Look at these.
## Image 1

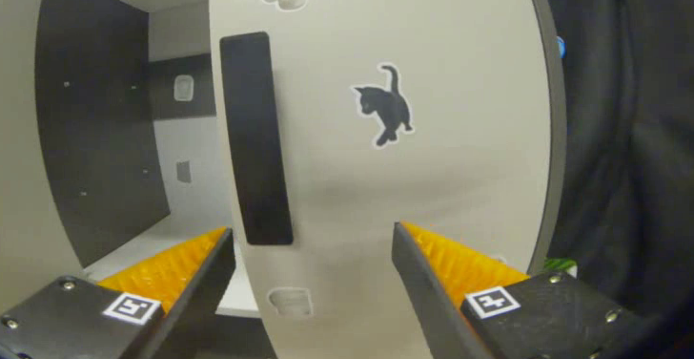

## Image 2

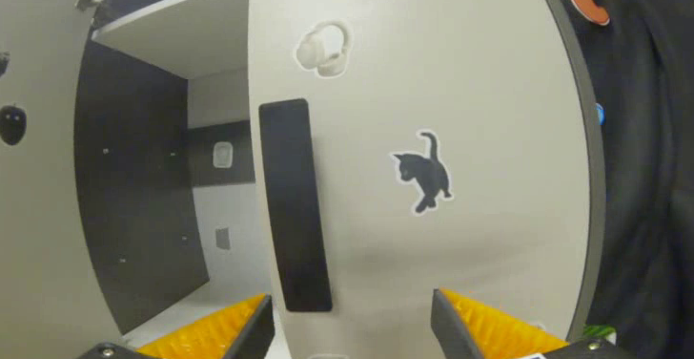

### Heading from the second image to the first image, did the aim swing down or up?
down

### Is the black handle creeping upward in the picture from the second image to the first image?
yes

